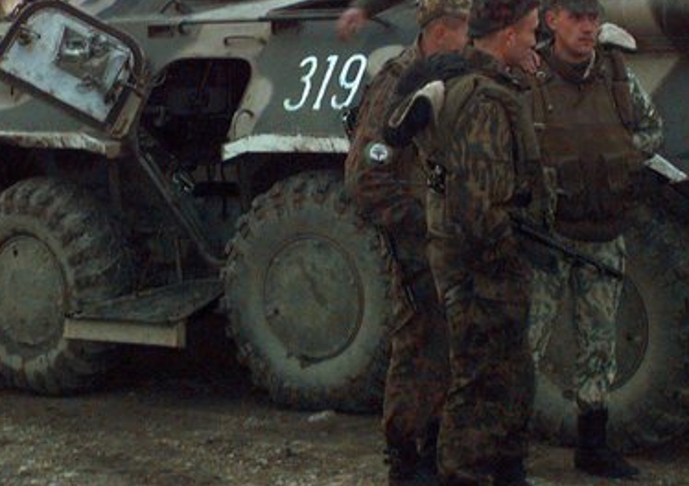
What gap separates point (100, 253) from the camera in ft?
27.2

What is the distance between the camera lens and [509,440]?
19.2ft

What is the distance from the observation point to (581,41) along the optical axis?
20.4ft

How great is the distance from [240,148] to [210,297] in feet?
2.38

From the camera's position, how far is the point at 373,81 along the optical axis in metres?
6.24

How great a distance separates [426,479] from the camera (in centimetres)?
630

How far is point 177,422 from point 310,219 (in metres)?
1.06

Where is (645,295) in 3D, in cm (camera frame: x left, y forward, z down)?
(-111, 685, 19)

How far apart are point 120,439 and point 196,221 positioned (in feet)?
4.12

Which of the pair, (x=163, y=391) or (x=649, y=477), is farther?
(x=163, y=391)

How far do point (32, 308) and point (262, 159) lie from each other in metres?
1.34

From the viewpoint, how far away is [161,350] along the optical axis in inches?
376

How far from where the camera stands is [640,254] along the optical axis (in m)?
6.83

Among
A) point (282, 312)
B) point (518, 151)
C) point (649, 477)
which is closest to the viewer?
point (518, 151)

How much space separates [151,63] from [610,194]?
9.38 feet

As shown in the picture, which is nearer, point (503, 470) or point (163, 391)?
point (503, 470)

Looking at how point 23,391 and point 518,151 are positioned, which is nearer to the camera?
point 518,151

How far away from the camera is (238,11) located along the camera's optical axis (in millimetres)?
8433

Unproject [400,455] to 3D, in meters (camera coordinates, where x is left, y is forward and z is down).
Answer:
(-0.19, 6.25, 0.71)

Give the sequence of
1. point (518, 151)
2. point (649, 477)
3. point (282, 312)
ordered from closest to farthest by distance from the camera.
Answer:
point (518, 151) → point (649, 477) → point (282, 312)

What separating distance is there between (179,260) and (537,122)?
2.69 meters

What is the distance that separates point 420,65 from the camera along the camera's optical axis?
18.8ft

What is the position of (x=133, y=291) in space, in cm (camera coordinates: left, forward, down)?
(95, 840, 22)
